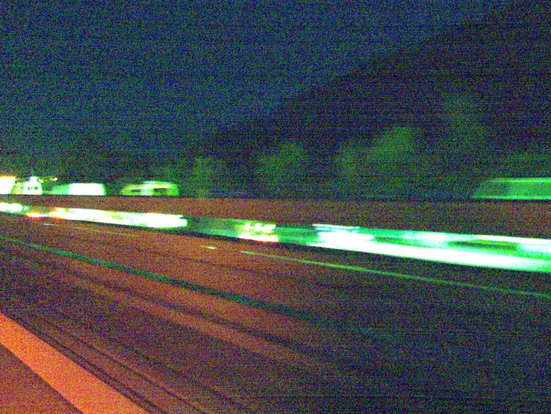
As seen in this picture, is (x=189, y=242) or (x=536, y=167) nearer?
(x=189, y=242)

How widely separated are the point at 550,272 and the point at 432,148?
3008 cm

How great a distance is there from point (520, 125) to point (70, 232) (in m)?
72.3

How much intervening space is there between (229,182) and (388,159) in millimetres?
21166

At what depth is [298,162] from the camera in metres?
39.0

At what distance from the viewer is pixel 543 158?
23.8 m

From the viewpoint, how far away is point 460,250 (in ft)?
6.99

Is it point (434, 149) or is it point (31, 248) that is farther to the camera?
point (434, 149)

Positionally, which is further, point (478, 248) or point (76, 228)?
point (76, 228)

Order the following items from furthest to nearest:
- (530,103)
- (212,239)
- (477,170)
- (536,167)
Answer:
(530,103) → (477,170) → (536,167) → (212,239)

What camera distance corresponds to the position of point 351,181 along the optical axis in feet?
112

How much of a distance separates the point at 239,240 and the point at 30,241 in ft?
17.5

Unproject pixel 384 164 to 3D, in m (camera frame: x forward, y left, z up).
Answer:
(33.15, -7.96, 3.02)

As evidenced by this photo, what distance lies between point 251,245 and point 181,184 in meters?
44.8

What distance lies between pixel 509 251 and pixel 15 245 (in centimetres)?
1188

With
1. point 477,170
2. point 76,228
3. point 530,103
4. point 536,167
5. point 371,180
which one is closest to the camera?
point 536,167

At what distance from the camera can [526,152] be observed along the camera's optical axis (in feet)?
83.2

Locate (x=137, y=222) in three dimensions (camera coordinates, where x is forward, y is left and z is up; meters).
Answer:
(6.81, 1.89, -0.20)

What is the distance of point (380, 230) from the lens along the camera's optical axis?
16736 mm

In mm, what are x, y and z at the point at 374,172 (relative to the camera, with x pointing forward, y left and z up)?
(32555, -7097, 2382)

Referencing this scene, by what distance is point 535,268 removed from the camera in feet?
5.95

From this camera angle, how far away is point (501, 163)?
990 inches

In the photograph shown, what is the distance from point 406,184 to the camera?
95.8ft
